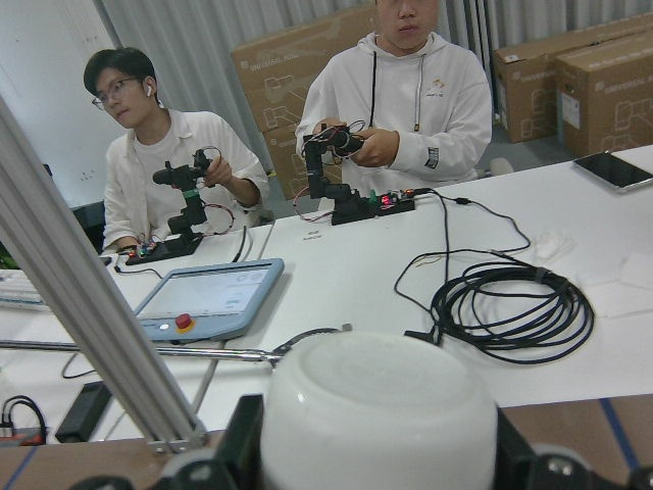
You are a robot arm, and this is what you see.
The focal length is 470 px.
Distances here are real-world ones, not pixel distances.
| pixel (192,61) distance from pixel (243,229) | 2.4 m. |
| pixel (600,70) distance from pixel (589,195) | 1.7 m. |
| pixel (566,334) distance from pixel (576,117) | 2.2 m. |
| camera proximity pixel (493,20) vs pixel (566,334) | Pixel (566,334). |
